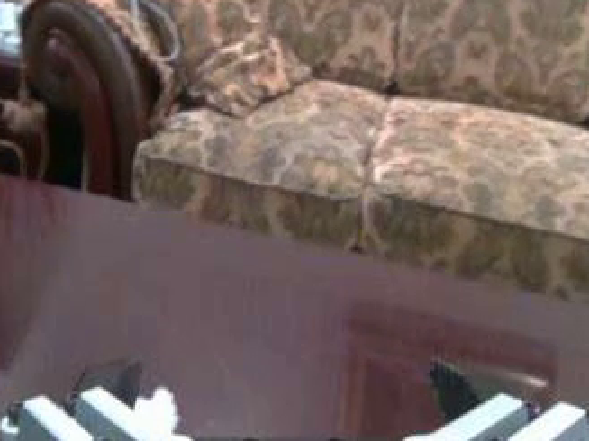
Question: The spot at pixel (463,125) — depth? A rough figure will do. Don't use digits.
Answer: one hundred fifty-one centimetres

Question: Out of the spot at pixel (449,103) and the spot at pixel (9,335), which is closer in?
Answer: the spot at pixel (9,335)

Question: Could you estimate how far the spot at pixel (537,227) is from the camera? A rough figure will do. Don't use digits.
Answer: one hundred fourteen centimetres

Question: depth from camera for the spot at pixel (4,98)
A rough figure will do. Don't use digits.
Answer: one hundred forty-nine centimetres

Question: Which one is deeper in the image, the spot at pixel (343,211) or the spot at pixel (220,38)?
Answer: the spot at pixel (220,38)

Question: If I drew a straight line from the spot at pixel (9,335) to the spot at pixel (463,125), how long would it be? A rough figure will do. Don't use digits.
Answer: one hundred eighteen centimetres

